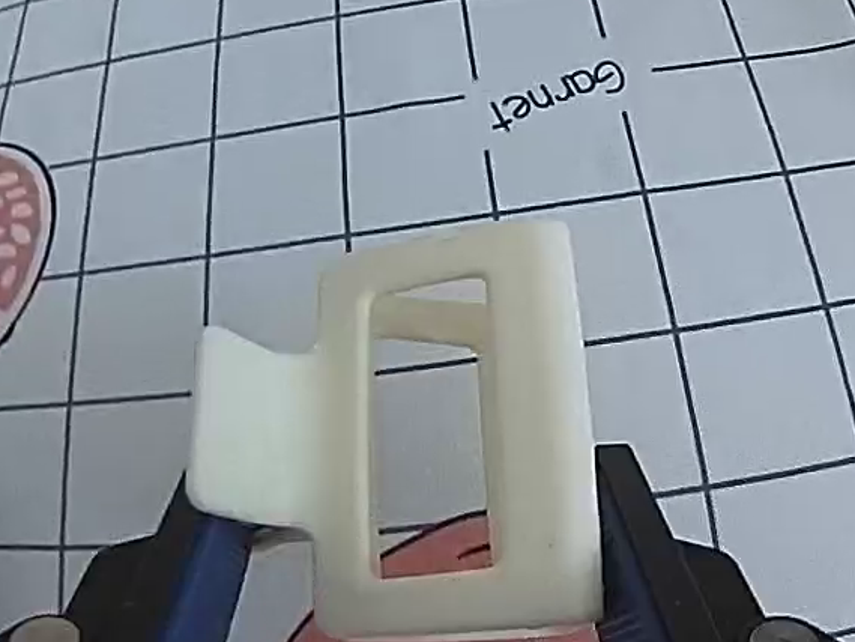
[request] How wide is the cream plastic hair clip at (x=281, y=421), for grasping purposes?
[reply] 0.046 m
